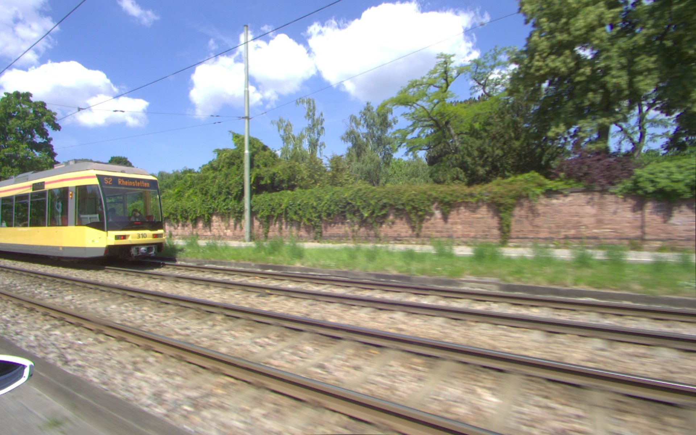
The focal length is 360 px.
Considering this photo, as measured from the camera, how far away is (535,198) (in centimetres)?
1322

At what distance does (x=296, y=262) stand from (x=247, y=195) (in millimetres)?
10755

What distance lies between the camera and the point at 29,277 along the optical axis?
33.6ft

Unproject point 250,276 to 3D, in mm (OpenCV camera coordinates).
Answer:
(-2756, 1407, 10039)

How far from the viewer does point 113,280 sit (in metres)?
9.41

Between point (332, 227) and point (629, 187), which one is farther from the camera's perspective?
point (332, 227)

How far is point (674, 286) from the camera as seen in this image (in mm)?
6152

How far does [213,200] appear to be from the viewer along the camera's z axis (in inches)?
866

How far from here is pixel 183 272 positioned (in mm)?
10803

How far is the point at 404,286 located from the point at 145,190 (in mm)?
11128

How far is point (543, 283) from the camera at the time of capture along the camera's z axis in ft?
22.5

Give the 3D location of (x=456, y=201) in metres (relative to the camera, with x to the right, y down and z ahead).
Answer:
(4.48, -0.91, 14.80)

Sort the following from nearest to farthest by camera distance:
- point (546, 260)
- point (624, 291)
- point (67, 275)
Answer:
point (624, 291)
point (546, 260)
point (67, 275)

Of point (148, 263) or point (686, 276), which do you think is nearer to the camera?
point (686, 276)

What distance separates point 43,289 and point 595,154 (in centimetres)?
1705

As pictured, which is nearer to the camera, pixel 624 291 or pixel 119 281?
pixel 624 291

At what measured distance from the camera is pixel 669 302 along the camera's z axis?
5.70 m

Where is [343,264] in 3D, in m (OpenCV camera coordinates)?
(-0.15, 1.06, 9.76)

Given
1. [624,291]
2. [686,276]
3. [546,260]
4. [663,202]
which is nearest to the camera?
[624,291]

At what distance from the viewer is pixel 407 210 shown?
15.7m

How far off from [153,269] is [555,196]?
14329 millimetres

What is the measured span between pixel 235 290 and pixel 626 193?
12752mm

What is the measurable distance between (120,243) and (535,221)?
1427cm
